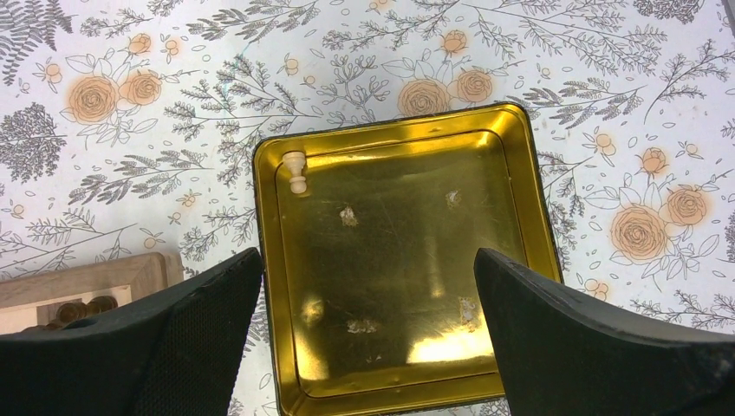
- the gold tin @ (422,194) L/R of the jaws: Right.
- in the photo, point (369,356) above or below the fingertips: Below.
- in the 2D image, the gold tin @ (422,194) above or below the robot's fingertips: Above.
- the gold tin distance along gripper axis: 103 millimetres.
